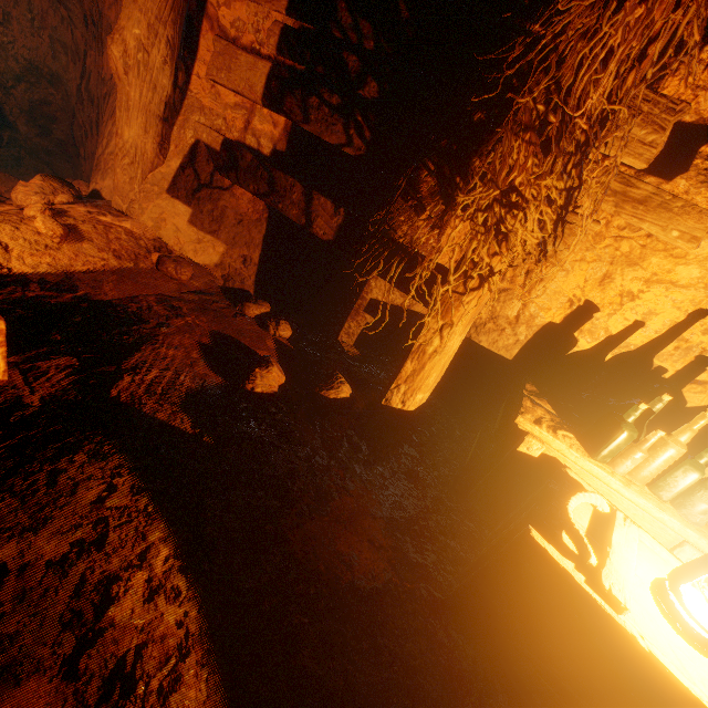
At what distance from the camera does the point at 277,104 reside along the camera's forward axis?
2260mm

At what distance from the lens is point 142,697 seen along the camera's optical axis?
91 cm

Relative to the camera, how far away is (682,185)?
66.7 inches

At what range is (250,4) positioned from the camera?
2.31m

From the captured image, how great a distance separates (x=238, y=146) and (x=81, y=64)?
10.0ft

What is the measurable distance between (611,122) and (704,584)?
5.78ft

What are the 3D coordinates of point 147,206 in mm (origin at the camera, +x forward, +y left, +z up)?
(2703, 1575, 1128)

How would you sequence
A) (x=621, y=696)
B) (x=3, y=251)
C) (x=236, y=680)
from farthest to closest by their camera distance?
(x=3, y=251), (x=621, y=696), (x=236, y=680)

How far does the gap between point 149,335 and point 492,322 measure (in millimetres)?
2217

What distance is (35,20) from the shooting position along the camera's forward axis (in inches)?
157

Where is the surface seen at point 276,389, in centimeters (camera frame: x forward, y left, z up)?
(204, 45, -21)

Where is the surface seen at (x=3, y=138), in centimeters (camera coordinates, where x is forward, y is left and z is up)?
(526, 520, 320)

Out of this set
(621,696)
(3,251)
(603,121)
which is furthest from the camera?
(3,251)

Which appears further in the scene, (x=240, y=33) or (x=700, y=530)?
(x=240, y=33)

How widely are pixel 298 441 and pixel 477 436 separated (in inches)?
48.8

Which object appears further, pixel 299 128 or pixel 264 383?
pixel 299 128

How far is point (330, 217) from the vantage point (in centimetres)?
228

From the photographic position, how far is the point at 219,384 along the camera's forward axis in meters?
2.00

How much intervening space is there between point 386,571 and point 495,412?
157 cm

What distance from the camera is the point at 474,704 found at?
4.23 ft

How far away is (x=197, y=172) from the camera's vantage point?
8.63 ft

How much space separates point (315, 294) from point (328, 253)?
1.15 feet

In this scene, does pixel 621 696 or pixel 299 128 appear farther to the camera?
pixel 299 128
